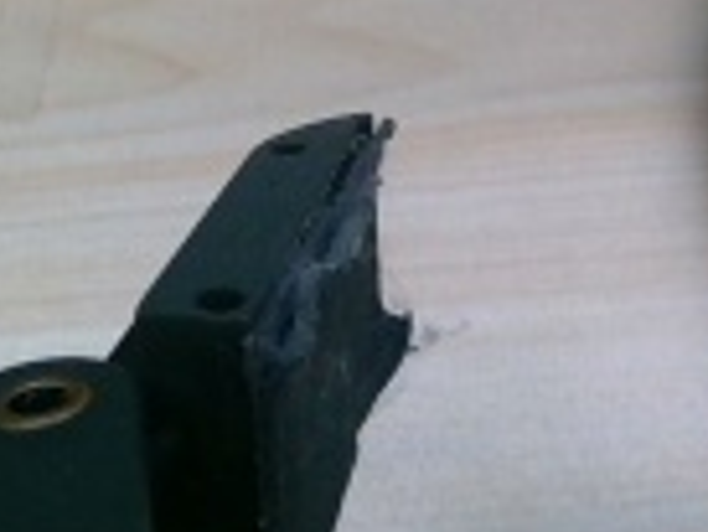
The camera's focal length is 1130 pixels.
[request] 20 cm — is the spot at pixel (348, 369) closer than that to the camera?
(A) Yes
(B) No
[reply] (A) Yes
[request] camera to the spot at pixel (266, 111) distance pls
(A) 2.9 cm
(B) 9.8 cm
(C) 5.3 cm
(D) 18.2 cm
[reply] (D) 18.2 cm
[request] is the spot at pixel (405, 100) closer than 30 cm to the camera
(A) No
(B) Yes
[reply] (B) Yes
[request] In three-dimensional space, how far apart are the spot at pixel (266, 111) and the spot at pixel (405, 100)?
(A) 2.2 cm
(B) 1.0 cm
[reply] (A) 2.2 cm
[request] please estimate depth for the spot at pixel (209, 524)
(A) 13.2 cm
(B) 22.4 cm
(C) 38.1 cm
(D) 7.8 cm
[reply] (D) 7.8 cm
